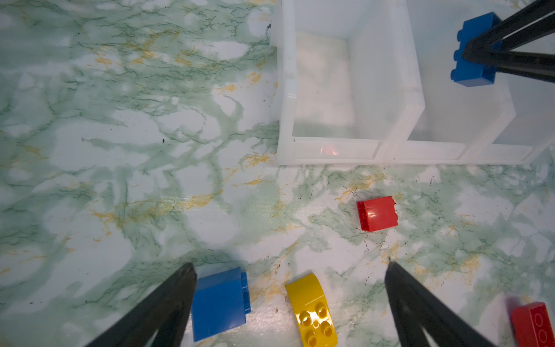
In this gripper-camera view, which is farther from the fingertips: the blue lego at (x=220, y=307) or the red lego at (x=376, y=211)?
the red lego
Would you say the yellow lego at (x=305, y=292) is to the left of my fingertips?
no
Tell me whether the red lego at (x=376, y=211) needs to go down or up in the image to reach the yellow lego at (x=305, y=292).
down
i'm wondering: would 20 mm forward take the fingertips past the yellow lego at (x=305, y=292)?
no
